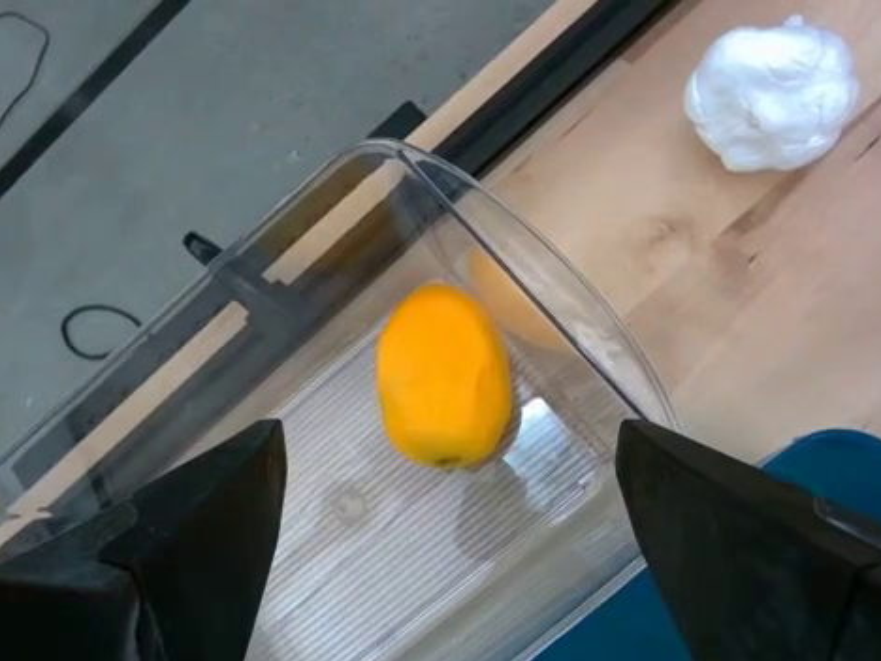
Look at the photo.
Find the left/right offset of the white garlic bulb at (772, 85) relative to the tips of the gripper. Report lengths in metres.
0.130 m right to line up with the white garlic bulb at (772, 85).
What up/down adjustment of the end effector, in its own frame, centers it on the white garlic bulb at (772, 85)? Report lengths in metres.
The gripper's vertical error to the white garlic bulb at (772, 85), expressed in its own frame, is 0.070 m up.
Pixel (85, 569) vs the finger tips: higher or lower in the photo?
Pixel (85, 569) is lower in the photo.
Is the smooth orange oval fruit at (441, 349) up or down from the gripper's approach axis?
In the gripper's frame, the vertical direction toward the smooth orange oval fruit at (441, 349) is down.
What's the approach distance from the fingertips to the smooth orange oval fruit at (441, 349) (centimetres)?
About 12.0 cm along the axis.
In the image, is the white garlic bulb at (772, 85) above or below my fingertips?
The white garlic bulb at (772, 85) appears above the fingertips in the image.
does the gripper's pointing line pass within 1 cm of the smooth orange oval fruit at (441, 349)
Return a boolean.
False
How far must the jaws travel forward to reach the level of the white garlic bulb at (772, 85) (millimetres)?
Looks like 149 mm.
